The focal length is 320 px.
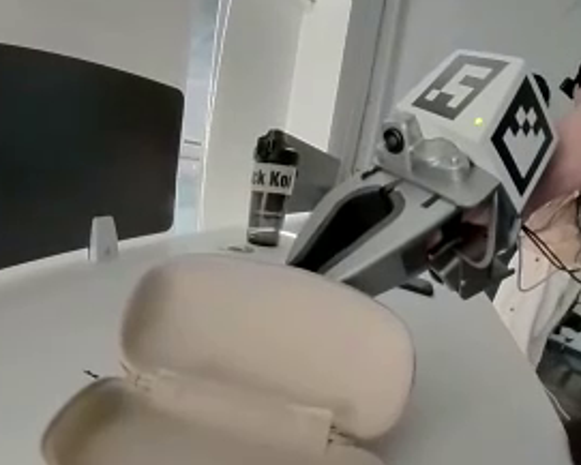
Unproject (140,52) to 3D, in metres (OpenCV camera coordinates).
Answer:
(-0.309, -0.406, 0.661)

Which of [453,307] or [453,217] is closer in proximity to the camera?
[453,217]

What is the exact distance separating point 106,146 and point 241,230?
39.4cm

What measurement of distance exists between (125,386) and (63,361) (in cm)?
7.3

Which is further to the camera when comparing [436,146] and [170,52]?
[170,52]

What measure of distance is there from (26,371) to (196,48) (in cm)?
98.3

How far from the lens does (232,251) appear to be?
560mm

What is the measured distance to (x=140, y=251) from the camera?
0.473m

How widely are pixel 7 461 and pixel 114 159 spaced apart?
1.296ft

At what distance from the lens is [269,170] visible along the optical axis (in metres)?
0.607

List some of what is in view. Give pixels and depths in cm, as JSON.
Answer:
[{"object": "lid", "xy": [273, 352], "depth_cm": 18.7}]

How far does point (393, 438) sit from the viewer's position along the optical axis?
178mm

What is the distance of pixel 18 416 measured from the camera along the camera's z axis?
0.425 ft

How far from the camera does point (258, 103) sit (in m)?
1.287

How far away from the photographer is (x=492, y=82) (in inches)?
7.13

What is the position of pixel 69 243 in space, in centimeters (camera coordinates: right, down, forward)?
(-28.2, -0.1, 37.2)

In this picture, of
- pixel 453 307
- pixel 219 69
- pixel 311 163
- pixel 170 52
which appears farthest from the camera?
pixel 311 163

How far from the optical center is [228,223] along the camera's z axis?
47.67 inches
